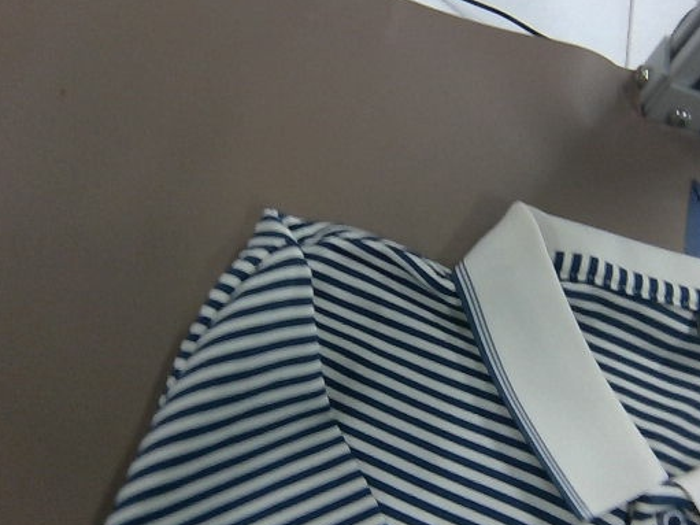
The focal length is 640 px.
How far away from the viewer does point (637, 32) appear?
0.496 metres

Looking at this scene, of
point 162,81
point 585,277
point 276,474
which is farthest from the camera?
point 162,81

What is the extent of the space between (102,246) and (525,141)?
0.188m

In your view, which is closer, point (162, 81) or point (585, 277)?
point (585, 277)

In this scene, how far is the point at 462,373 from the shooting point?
9.37 inches

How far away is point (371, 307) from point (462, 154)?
0.291ft

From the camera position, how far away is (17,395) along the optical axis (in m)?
0.213

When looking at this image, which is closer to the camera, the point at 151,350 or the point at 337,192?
the point at 151,350

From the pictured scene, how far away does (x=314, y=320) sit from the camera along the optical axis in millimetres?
228

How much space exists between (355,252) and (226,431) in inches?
3.21

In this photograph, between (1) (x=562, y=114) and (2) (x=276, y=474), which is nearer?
(2) (x=276, y=474)

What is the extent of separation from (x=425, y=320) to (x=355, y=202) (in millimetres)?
58

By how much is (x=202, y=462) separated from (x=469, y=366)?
0.102 metres

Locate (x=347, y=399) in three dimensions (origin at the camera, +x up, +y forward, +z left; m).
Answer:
(-0.049, 0.226, 0.001)

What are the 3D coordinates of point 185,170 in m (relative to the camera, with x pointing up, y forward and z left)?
(0.037, 0.260, 0.067)

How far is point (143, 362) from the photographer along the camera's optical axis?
224 millimetres

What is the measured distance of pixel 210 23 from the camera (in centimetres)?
29.6

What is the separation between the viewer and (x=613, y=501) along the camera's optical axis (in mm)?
218

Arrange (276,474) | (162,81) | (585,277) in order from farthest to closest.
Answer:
(162,81) → (585,277) → (276,474)

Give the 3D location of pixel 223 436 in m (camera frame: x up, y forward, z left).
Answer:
(-0.056, 0.207, 0.041)

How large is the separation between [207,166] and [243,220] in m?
0.029

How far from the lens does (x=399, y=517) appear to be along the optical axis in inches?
8.32

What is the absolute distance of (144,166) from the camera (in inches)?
10.16
